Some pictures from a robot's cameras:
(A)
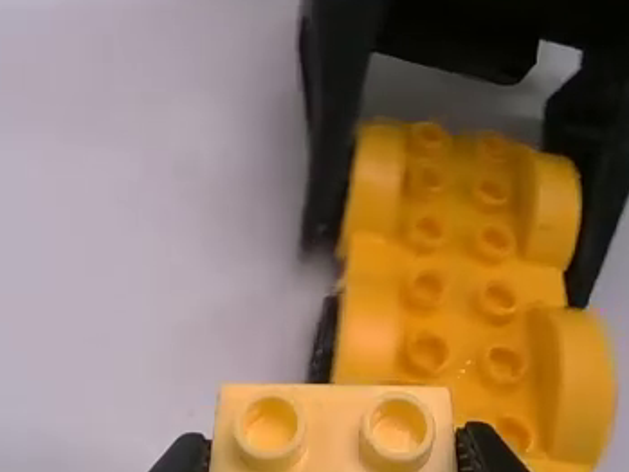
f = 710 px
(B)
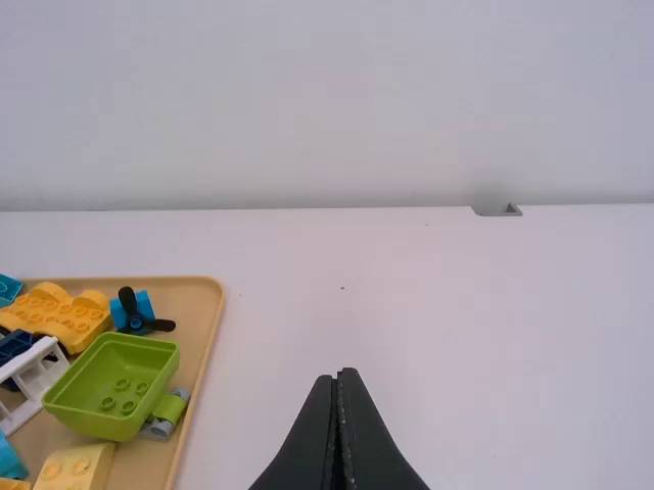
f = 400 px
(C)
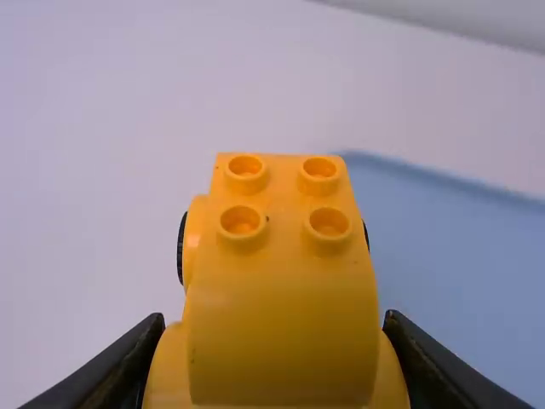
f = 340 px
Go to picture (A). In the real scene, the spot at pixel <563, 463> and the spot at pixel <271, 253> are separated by 8.6 cm, point to point.
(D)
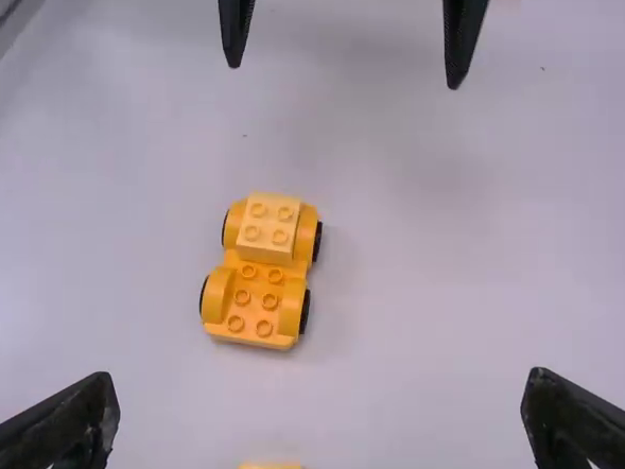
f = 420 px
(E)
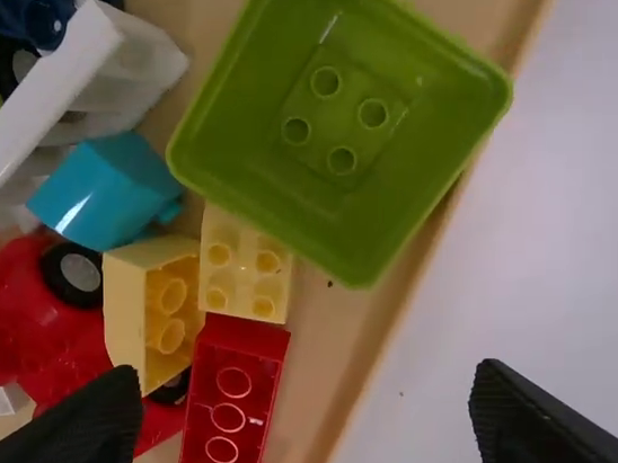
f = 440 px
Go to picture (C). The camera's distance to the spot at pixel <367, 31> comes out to 31.0 cm.
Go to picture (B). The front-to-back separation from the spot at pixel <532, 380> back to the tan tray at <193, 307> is 6.4 cm.
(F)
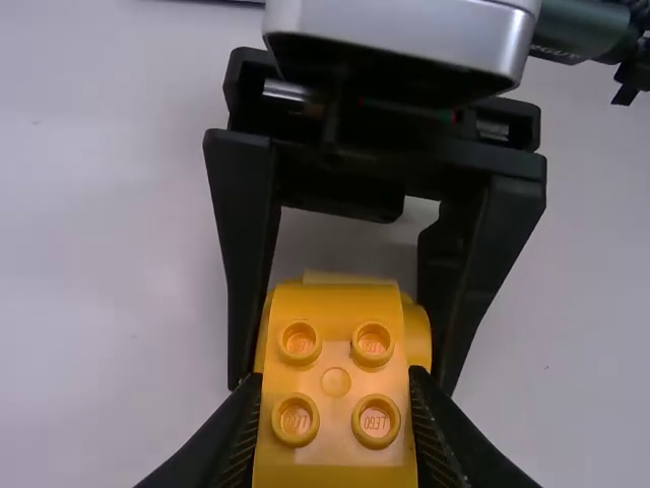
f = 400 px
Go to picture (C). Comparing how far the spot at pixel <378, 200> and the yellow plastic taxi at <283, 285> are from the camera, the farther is the spot at pixel <378, 200>.
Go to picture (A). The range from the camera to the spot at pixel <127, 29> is 23.1 cm.
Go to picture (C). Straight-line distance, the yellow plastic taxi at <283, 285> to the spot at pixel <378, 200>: 18.0 cm.
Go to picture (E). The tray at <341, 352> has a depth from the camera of 17.9 cm.
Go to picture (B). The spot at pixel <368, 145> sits 54.9 cm from the camera.
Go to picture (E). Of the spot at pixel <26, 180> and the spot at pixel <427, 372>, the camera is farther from the spot at pixel <427, 372>.
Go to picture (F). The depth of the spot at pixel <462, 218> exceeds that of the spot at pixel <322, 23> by 6.3 cm.
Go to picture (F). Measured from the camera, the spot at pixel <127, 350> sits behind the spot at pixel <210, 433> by 8.6 cm.
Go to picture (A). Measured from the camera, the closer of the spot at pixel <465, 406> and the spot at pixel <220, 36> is the spot at pixel <465, 406>.
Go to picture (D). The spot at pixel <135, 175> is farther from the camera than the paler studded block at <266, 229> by 6.3 cm.
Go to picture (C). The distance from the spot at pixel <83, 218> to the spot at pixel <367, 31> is 28.8 cm.
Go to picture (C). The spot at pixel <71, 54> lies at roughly 26.6 cm from the camera.
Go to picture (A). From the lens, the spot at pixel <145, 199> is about 19.0 cm away.
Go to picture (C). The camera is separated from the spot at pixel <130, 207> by 21.2 cm.
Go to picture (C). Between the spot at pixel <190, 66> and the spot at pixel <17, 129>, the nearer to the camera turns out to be the spot at pixel <17, 129>.
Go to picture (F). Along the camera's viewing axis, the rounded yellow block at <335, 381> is 8.5 cm out.
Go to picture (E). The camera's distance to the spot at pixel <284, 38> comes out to 11.6 cm.
